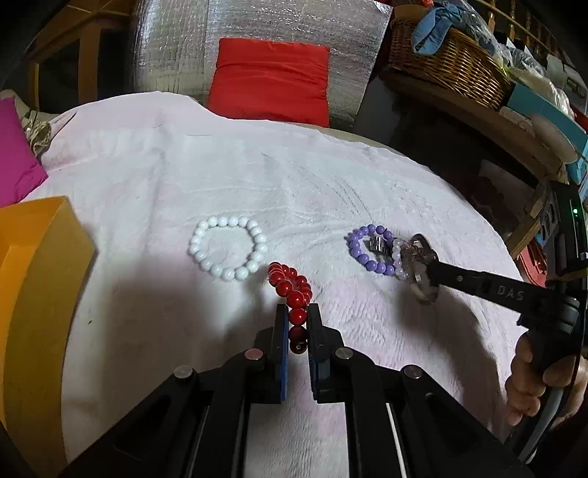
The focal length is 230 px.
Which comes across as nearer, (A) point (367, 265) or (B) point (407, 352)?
(B) point (407, 352)

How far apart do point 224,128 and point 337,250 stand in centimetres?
35.5

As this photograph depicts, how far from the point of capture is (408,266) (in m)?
0.195

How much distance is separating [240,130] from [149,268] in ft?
1.141

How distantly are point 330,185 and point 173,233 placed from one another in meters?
0.202

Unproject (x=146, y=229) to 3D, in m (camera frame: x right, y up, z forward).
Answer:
(-0.136, 0.021, 0.177)

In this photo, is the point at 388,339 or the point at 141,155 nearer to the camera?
the point at 388,339

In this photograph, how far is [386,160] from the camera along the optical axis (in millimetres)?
417

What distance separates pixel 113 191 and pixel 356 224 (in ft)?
0.990

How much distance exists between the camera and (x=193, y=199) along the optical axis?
0.215 meters

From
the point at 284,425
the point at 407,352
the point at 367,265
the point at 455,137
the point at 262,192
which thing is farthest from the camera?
the point at 455,137

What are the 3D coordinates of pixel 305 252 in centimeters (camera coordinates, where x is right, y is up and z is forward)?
(1.0, 0.0, 19.1)

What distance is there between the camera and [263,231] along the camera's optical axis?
0.199 meters

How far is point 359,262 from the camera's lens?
19.7cm

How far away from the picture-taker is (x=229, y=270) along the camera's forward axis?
0.527 ft

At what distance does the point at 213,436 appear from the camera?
3.9 centimetres

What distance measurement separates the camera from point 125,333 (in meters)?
0.117

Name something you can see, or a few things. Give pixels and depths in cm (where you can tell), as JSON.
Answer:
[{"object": "wicker basket", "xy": [444, 63]}, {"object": "orange box", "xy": [33, 294]}, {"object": "red cushion", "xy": [272, 81], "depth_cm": 56.3}, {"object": "red bead bracelet", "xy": [290, 285]}, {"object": "white bead bracelet", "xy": [228, 248]}, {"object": "pale pink cloth", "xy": [294, 184], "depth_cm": 27.0}]
